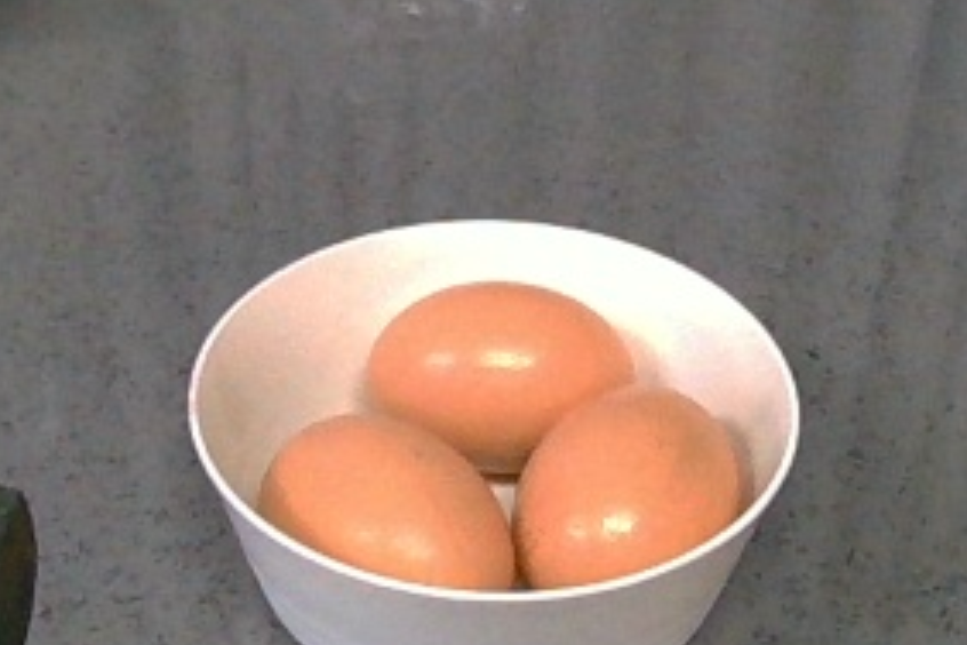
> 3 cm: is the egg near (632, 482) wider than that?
Yep.
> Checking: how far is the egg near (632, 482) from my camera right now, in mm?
246
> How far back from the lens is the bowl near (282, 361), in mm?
294
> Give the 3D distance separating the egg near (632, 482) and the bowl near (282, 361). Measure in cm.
8.6
